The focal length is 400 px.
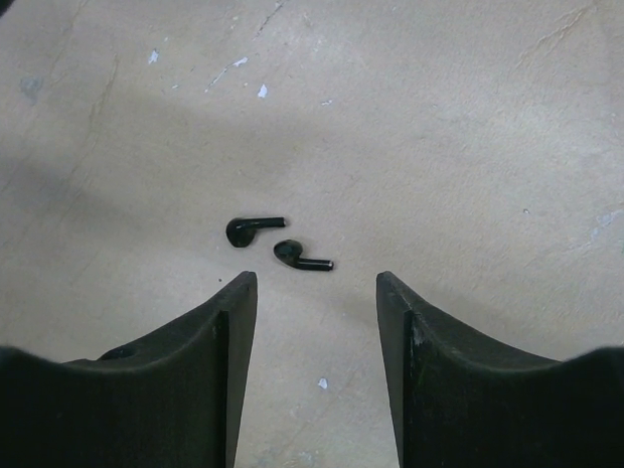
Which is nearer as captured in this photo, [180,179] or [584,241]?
[584,241]

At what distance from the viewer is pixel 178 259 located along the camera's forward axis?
0.231 meters

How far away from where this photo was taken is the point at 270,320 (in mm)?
221

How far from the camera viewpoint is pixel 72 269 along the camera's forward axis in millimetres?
245

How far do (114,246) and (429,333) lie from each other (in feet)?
0.694

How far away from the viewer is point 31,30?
24.9 centimetres

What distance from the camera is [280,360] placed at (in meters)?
0.220

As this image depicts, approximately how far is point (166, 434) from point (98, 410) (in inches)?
0.77

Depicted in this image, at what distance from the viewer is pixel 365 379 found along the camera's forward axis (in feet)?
0.694

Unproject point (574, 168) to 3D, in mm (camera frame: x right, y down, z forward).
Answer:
(129, -32, 191)

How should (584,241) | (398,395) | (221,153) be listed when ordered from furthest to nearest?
(221,153), (584,241), (398,395)

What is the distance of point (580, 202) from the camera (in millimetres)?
191

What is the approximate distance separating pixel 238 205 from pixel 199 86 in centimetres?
7.3

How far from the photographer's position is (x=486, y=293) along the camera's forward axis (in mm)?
199

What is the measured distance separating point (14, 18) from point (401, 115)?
0.248 metres

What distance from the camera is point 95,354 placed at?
0.243 m

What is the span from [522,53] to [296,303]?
174mm

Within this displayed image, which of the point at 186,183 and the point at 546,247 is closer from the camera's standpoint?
the point at 546,247

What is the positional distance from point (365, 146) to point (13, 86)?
0.226m

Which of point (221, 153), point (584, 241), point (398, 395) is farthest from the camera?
point (221, 153)

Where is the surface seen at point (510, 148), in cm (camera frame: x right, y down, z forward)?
(10.0, -4.3, 19.7)

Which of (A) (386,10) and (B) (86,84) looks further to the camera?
(B) (86,84)

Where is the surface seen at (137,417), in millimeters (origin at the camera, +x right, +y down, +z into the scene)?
(-25, 26, 56)
